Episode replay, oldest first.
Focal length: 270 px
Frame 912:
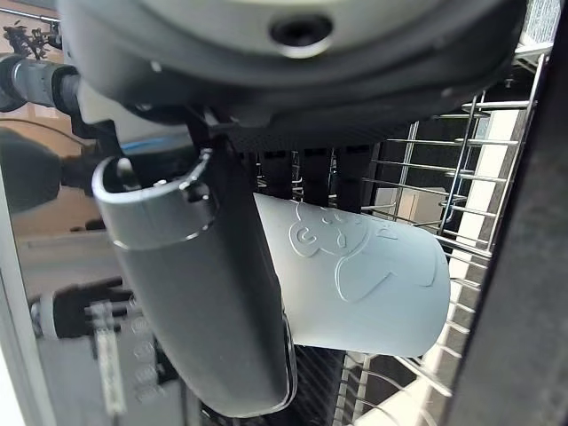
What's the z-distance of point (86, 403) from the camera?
191 millimetres.
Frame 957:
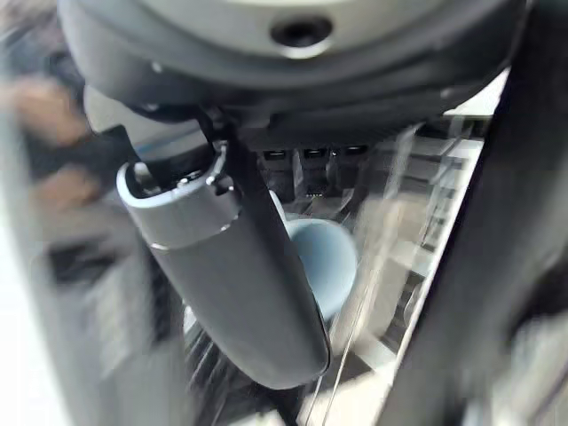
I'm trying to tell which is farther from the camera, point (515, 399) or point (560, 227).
Point (515, 399).
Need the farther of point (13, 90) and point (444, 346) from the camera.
Point (13, 90).
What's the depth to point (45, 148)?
154 millimetres.
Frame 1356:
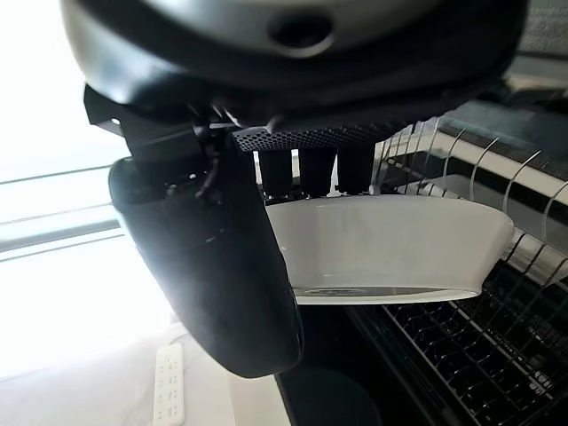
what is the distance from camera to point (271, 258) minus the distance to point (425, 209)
-33 millimetres.
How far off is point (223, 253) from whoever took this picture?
64 millimetres.
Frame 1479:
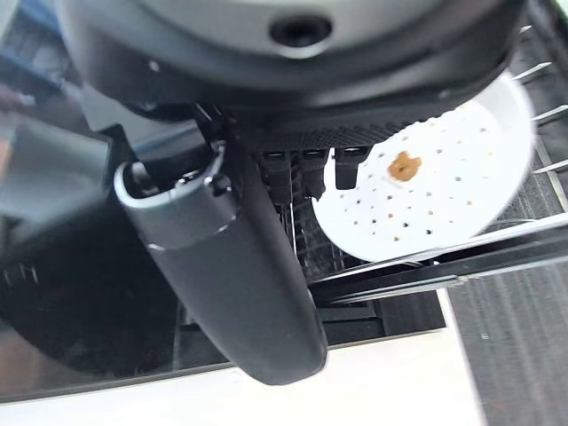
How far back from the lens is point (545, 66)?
201 millimetres.
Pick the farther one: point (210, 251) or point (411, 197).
Point (411, 197).
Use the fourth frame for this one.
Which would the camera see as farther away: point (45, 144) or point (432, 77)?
Point (45, 144).
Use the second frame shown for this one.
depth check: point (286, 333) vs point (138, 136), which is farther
Point (286, 333).
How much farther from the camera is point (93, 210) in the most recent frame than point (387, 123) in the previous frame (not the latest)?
85 millimetres.
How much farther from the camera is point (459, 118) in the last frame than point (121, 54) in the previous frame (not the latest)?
205 millimetres.
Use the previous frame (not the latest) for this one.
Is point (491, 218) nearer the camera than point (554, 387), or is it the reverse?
Point (491, 218).
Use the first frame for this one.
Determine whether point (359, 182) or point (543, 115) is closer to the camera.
Point (543, 115).
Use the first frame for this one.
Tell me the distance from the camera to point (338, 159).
130 millimetres.
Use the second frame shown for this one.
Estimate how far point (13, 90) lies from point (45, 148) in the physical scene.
32 millimetres.
